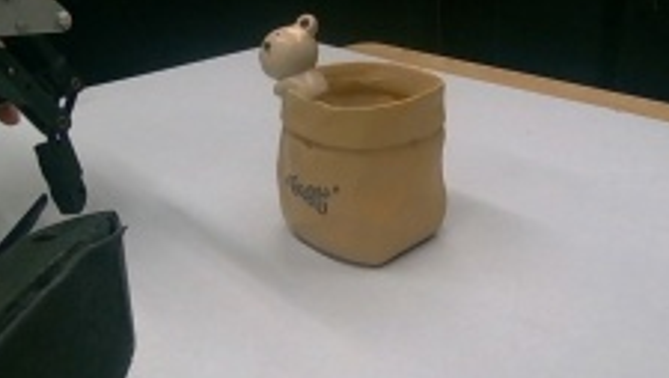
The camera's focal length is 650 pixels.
**Question:** Camera-to-spot at pixel (10, 135) range?
**Answer:** 513 millimetres.

**Question:** Locate the tan sack-shaped pot and estimate the distance from the camera (mm). If something is missing from the image, reply "can't see it".
**Answer:** (361, 171), 280 millimetres

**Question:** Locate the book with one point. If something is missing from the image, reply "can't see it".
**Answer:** can't see it

